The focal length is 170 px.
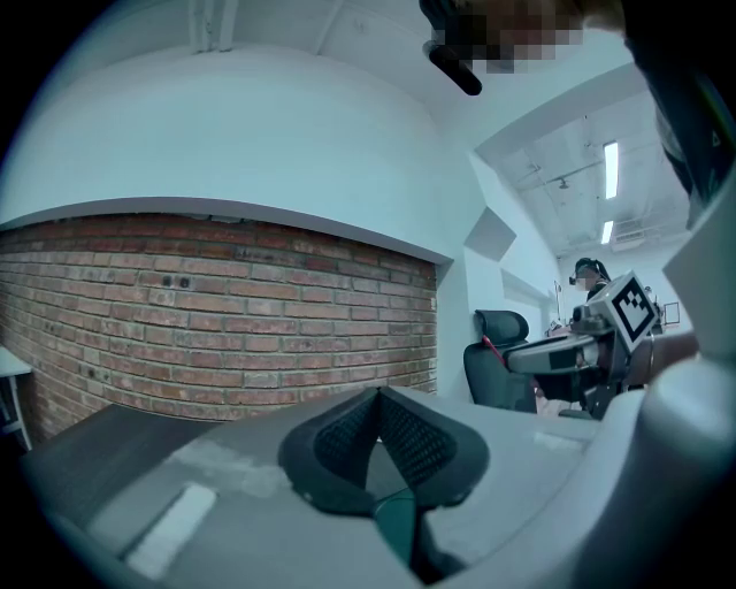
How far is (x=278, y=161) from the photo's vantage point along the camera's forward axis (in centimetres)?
44.3

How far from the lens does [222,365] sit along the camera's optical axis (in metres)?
0.431

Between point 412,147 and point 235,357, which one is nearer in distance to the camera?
point 235,357

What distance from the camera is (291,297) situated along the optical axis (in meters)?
0.556

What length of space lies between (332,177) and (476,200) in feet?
2.044

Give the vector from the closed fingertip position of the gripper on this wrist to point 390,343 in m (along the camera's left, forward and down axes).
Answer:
(-0.075, 0.597, 0.144)

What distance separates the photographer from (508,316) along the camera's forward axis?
2.165 ft

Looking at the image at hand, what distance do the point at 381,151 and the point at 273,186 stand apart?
51.2 cm

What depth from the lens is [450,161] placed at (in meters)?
0.795

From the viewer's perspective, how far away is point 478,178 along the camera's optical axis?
662mm

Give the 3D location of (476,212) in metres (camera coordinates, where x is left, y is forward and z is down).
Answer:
(-0.470, 0.655, -0.372)

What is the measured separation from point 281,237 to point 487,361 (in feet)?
2.946

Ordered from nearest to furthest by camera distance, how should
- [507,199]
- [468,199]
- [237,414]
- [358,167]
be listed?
1. [237,414]
2. [358,167]
3. [468,199]
4. [507,199]

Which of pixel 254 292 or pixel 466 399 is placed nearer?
pixel 254 292

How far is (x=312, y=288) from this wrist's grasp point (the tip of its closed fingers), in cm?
53.1

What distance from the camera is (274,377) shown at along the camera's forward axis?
1.642 feet

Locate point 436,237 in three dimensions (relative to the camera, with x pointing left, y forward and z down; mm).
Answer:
(-293, 725, -262)

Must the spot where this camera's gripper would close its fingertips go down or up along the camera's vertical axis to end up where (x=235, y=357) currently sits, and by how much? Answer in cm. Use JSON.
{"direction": "down", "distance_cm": 14.1}

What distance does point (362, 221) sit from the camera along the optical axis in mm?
560

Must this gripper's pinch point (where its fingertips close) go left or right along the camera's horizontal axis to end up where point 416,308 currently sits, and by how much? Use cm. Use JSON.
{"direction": "right", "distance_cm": 20.7}

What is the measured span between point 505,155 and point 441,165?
1.631 feet

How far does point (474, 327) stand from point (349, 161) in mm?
839

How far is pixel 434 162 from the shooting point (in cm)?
80.7

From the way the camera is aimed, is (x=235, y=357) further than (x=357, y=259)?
No

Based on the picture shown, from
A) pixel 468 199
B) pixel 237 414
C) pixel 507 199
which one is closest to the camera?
pixel 237 414

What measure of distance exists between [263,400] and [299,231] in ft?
1.978

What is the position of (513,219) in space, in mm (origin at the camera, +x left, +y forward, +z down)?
(-869, 829, -470)
